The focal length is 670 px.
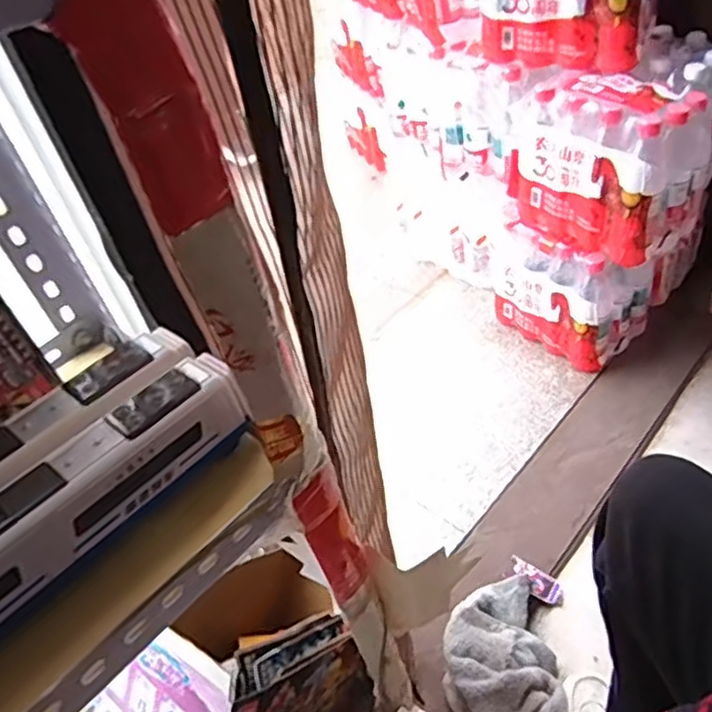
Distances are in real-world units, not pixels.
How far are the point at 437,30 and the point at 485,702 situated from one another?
3.611 ft

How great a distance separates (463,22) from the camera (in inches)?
46.15

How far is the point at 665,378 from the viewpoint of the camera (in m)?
1.20

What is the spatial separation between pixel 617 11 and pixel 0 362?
2.969 ft

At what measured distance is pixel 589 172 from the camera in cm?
95.1

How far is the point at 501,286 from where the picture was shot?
48.49 inches

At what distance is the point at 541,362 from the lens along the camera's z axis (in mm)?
1199

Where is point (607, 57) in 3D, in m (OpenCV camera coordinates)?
(0.391, -0.462, 0.978)

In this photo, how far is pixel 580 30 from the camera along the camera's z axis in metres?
0.96

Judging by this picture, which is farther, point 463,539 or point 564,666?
point 463,539

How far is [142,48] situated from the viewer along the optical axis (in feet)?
0.86

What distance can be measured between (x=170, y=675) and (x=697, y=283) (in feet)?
3.71

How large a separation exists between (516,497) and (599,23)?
730 millimetres

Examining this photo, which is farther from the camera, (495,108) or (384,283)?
(384,283)

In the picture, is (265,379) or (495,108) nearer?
(265,379)

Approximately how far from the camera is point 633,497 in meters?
0.54

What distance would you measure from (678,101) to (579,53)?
0.628 ft

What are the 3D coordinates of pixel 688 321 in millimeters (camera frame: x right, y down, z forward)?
(669, -69, 1250)

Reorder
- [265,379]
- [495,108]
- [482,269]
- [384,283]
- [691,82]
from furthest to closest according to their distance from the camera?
[384,283], [482,269], [495,108], [691,82], [265,379]

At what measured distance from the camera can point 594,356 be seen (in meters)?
1.12

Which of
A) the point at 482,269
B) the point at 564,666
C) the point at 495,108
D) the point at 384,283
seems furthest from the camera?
the point at 384,283

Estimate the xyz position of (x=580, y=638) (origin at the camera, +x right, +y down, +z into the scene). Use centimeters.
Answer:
(30.1, 37.5, 85.3)

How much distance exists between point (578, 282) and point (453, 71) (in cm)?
42.9
